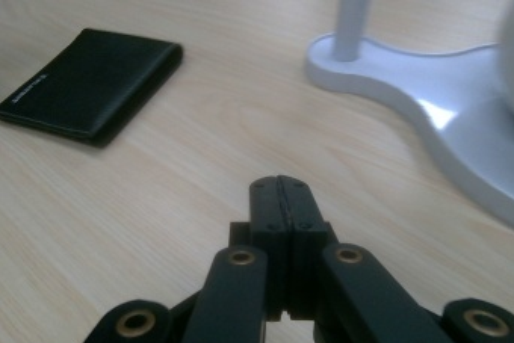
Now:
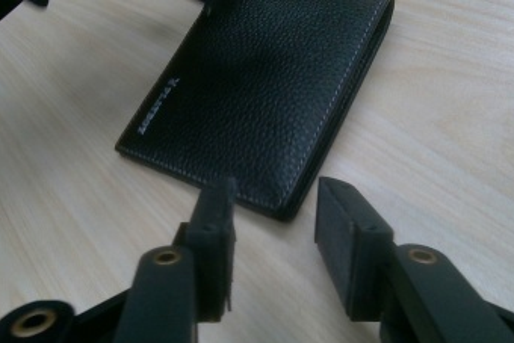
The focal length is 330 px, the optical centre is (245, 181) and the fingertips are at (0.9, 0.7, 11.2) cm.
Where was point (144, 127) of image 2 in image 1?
[16, 99]
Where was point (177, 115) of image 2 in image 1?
[41, 93]
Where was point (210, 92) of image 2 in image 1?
[66, 82]
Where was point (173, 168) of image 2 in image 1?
[31, 119]
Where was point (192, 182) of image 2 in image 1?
[44, 127]
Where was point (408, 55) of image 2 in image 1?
[189, 76]
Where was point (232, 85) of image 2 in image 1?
[80, 79]
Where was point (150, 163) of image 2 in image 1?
[16, 119]
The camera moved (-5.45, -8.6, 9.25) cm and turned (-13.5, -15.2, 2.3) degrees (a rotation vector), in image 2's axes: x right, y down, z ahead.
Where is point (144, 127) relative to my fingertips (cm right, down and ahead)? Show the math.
Same point in image 1: (16, 99)
Lens distortion: small
Corrected for the turn = (16, 99) rotated by (13.5, 15.2, -2.3) degrees = (111, 35)
Parallax in y = 35 − 127 = -92 px
Pixels from centre = 35 − 181 = -146 px
Depth = (focal length × move down − pixels from centre × move ahead) ÷ parallax = (330 × (-8.6) − (-146) × 9.25) ÷ (-92) = (-2838 − (-1350.5)) ÷ (-92) = -1487.5 ÷ (-92) = 16.2 cm
Right of the camera = (x − centre x) × depth ÷ focal length = (144 − 245) × 16.2 ÷ 330 = -5.0 cm
Down from the camera = (y − centre y) × depth ÷ focal length = (127 − 181) × 16.2 ÷ 330 = -2.7 cm
Offset = (right, down, depth) − fingertips = (-5.0, -2.7, 16.2) − (0.9, 0.7, 11.2) = (-5.9, -3.4, 5.0) cm
Would closing now pinch that exact spot? no
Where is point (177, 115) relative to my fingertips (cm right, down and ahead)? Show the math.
Same point in image 1: (41, 93)
Lens distortion: small
Corrected for the turn = (41, 93) rotated by (13.5, 15.2, -2.3) degrees = (131, 26)
Parallax in y = 26 − 115 = -89 px
Pixels from centre = 26 − 181 = -155 px
Depth = (focal length × move down − pixels from centre × move ahead) ÷ parallax = (330 × (-8.6) − (-155) × 9.25) ÷ (-89) = (-2838 − (-1433.75)) ÷ (-89) = -1404.25 ÷ (-89) = 15.8 cm
Right of the camera = (x − centre x) × depth ÷ focal length = (177 − 245) × 15.8 ÷ 330 = -3.3 cm
Down from the camera = (y − centre y) × depth ÷ focal length = (115 − 181) × 15.8 ÷ 330 = -3.2 cm
Offset = (right, down, depth) − fingertips = (-3.3, -3.2, 15.8) − (0.9, 0.7, 11.2) = (-4.2, -3.9, 4.6) cm
Would closing now pinch that exact spot? no
